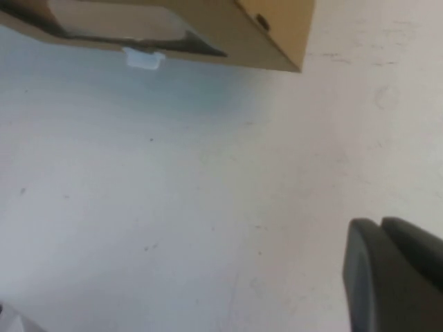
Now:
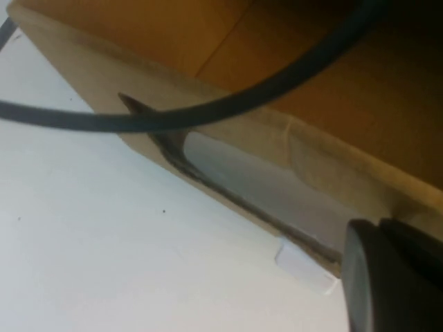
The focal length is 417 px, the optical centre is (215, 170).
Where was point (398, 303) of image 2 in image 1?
on the gripper
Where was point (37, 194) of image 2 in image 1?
[24, 64]
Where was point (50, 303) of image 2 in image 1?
[52, 123]
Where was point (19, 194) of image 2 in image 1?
[12, 70]
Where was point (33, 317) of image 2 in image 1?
[42, 136]
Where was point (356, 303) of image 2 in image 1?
on the gripper
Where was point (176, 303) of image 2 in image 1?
[137, 83]
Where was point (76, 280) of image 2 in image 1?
[66, 101]
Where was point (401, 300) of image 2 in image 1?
on the gripper
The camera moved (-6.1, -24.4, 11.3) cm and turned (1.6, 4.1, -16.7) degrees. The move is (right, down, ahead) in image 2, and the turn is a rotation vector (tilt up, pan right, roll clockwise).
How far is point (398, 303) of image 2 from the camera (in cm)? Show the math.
Same point in image 1: it moves with the camera, so can't triangulate
Depth by eye ≈ 6.3 cm
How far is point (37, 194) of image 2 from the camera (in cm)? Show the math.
Same point in image 1: (24, 64)
Lens distortion: small
Corrected for the turn = (24, 64) rotated by (-1.6, -4.1, 16.7) degrees = (27, 17)
Shift in y = 17 - 194 = -177 px
Pixels from centre = 17 - 170 = -153 px
Depth = (focal length × move down - pixels from centre × move ahead) / shift = (417 × (-24.4) - (-153) × 11.3) / (-177) = (-10174.8 - (-1728.9)) / (-177) = -8445.9 / (-177) = 47.7 cm
